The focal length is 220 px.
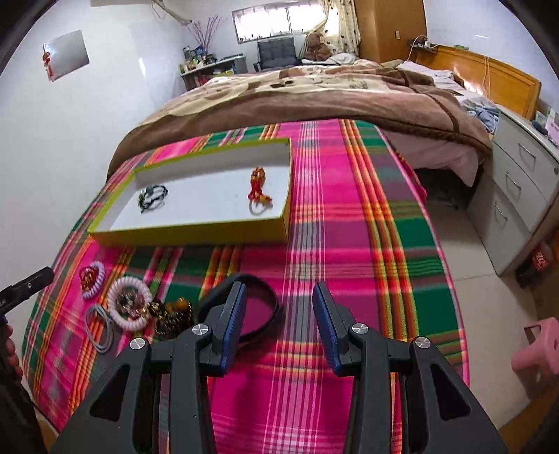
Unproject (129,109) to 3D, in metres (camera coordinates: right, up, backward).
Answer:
(-1.317, 1.110, -1.321)

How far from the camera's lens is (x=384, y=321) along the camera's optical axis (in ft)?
0.433

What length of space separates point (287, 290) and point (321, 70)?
143.3cm

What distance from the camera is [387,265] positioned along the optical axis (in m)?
0.160

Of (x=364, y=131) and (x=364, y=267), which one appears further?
(x=364, y=131)

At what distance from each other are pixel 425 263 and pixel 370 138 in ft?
0.772

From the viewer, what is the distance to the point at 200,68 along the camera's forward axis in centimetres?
192.1

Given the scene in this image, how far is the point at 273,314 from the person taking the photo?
0.456ft

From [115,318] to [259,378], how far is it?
147 mm

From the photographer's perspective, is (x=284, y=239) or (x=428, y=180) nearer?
(x=284, y=239)

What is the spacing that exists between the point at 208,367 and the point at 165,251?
0.586ft

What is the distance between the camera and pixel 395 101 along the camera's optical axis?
0.591 m

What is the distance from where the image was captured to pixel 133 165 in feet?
1.351

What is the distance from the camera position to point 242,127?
2.171 feet

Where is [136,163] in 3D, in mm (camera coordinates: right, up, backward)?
(-340, 170, -415)

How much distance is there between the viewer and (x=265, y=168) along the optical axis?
27.9 cm

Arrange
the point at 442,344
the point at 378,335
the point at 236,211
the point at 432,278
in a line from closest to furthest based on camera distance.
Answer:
the point at 378,335
the point at 442,344
the point at 432,278
the point at 236,211
